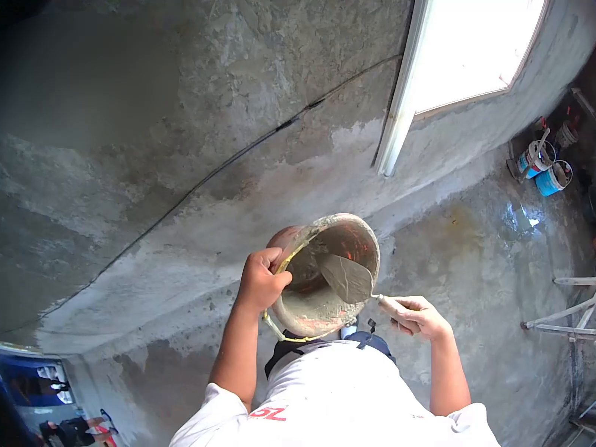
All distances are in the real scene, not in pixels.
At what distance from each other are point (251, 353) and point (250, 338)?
40mm

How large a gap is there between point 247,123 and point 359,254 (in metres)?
0.417

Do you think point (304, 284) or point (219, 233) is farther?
point (219, 233)

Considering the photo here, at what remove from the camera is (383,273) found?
55.53 inches

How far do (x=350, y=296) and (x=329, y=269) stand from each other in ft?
0.267

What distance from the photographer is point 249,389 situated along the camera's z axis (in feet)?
1.202

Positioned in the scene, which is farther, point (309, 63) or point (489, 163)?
point (489, 163)

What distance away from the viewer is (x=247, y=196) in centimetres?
67.4

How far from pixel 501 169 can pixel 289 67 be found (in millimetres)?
1982

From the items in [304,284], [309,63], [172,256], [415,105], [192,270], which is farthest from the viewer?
[192,270]

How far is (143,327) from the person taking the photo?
1459mm

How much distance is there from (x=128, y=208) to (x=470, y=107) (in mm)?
1240

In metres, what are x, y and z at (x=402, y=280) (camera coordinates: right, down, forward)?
(0.679, 0.372, 1.365)

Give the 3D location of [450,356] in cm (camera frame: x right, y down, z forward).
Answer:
(31.6, 28.3, 34.5)

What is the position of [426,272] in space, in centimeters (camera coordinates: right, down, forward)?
(83.7, 32.5, 131.7)

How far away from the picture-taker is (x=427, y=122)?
26.88 inches

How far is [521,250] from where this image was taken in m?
1.124

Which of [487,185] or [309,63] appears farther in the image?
[487,185]

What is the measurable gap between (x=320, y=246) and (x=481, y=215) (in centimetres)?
149.3

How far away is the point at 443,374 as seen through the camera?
339 mm

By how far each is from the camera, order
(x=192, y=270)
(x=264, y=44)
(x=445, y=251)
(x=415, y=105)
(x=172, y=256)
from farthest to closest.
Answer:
(x=445, y=251), (x=192, y=270), (x=172, y=256), (x=415, y=105), (x=264, y=44)

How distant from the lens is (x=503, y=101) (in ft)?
2.223

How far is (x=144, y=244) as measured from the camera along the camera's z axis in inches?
24.09
